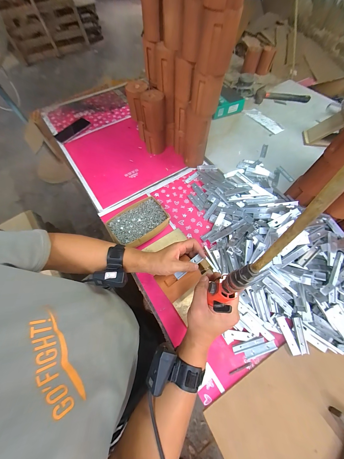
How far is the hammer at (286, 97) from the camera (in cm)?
82.2
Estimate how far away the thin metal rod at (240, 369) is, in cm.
38.2
